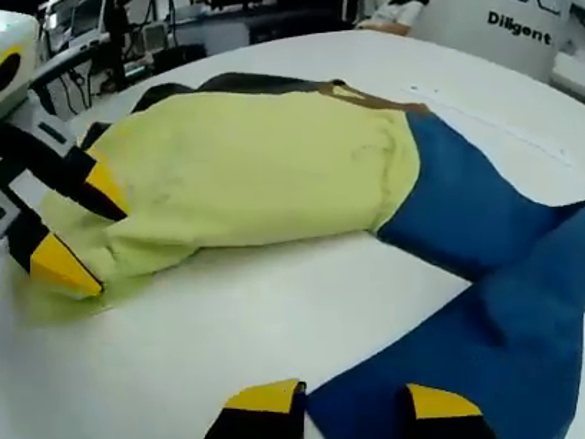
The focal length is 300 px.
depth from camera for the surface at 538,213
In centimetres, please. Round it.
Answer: 18 centimetres.
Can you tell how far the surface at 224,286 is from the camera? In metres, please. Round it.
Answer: 0.16 metres.
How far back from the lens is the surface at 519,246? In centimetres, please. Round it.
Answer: 16 centimetres.
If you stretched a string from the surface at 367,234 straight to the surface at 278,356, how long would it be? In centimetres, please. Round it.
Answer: 9 centimetres.
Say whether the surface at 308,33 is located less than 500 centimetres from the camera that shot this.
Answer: Yes.
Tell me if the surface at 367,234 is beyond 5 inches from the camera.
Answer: Yes.
